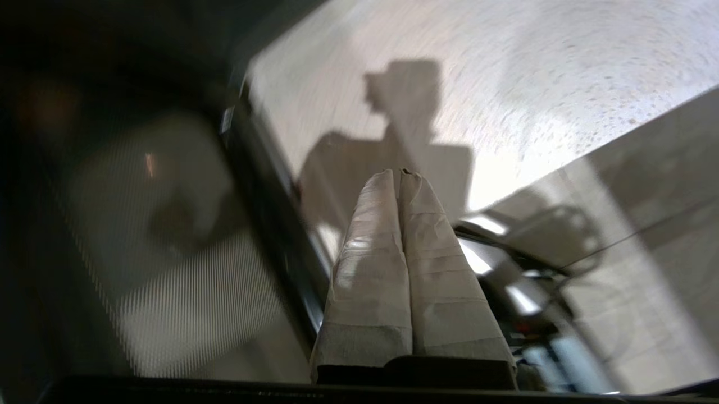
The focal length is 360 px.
From the lens, the surface at (588, 203) is about 103.5 centimetres away.
Of the surface at (409, 23) and the surface at (672, 194), nearest the camera position is the surface at (409, 23).
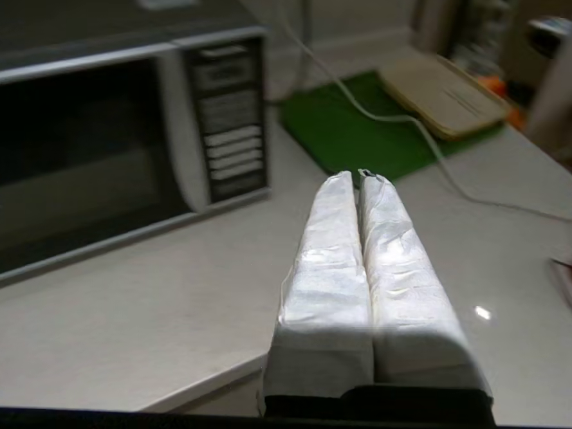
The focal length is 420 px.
From the lens, the surface at (239, 226) is about 62.6 centimetres away.
Of the surface at (489, 105) and the surface at (139, 296), nearest the camera position is the surface at (139, 296).
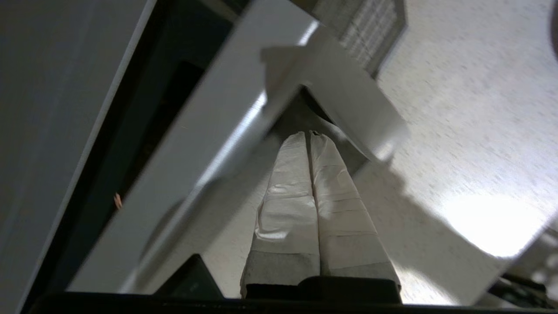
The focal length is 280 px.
From the lens, the surface at (529, 212) is about 27.0 centimetres away.
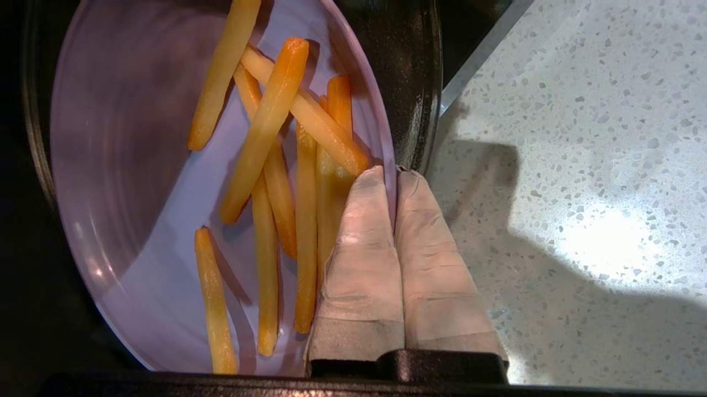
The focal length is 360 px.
From the lens, the surface at (505, 69) is about 17.5 centimetres away.
